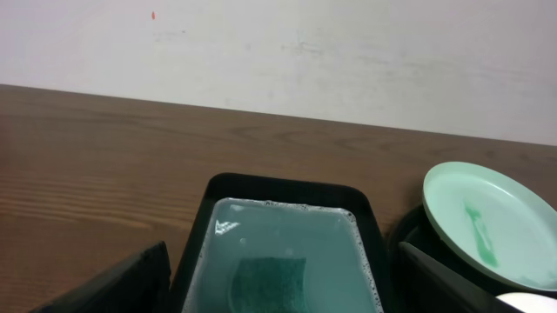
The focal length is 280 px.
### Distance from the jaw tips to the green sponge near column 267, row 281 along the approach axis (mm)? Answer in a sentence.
Depth-wise, along the approach, the green sponge near column 267, row 281 lies in front of the fingers by 115 mm.

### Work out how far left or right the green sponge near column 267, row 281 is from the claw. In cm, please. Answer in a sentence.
Lining my fingers up with the green sponge near column 267, row 281 takes a sideways move of 1.2 cm to the left.

